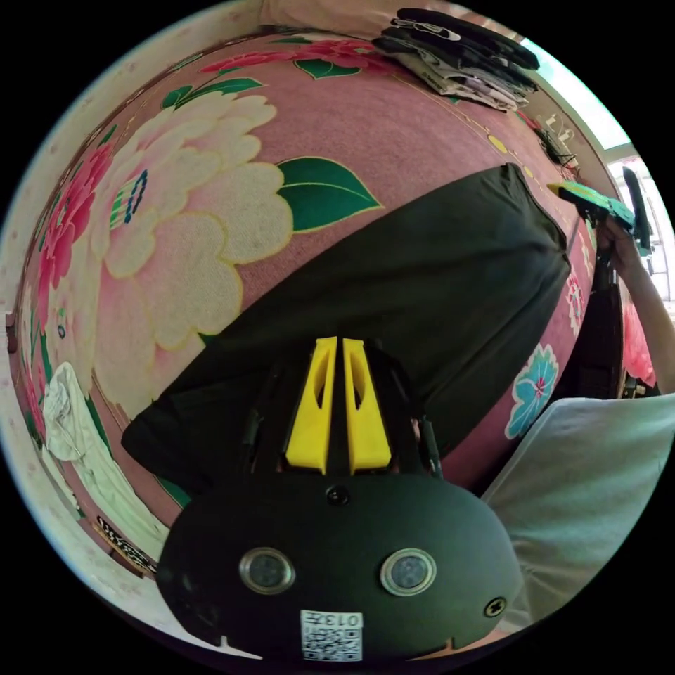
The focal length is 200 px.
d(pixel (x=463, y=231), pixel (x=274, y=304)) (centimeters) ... 22
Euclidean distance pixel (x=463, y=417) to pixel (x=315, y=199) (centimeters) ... 29
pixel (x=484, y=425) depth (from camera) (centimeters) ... 21
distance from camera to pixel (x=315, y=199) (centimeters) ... 17
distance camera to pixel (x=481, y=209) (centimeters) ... 18
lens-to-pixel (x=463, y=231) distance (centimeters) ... 18
